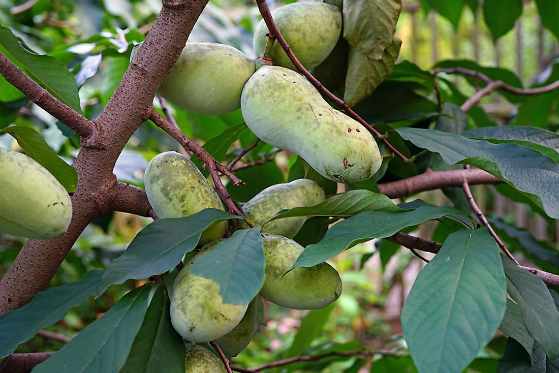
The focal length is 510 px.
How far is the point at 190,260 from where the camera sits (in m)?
0.44

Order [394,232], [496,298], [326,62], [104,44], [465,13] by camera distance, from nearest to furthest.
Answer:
[496,298], [394,232], [326,62], [104,44], [465,13]

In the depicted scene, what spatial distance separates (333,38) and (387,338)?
736 mm

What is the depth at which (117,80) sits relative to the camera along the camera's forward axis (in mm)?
1031

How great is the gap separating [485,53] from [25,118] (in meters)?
5.05

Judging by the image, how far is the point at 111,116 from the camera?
481mm

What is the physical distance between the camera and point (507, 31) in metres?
1.07

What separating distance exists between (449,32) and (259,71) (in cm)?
512

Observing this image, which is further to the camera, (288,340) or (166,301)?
(288,340)

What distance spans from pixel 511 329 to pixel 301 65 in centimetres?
31

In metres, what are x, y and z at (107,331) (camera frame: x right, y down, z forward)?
(-0.13, 0.11, 0.40)

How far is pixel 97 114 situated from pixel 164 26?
96 centimetres

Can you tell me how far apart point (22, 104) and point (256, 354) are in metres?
2.24

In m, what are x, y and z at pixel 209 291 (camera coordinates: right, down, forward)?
(-0.06, 0.08, 0.40)

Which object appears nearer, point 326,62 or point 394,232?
point 394,232

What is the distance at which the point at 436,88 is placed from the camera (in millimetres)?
803

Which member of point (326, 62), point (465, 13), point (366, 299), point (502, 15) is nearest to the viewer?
point (326, 62)

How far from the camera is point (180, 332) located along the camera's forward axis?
41cm

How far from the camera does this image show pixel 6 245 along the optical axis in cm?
138

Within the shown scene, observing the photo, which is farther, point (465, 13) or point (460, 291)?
point (465, 13)

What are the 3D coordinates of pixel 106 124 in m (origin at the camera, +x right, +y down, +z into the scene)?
(-0.16, -0.06, 0.48)

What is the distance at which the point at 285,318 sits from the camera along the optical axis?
309 cm

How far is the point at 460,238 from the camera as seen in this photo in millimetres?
432
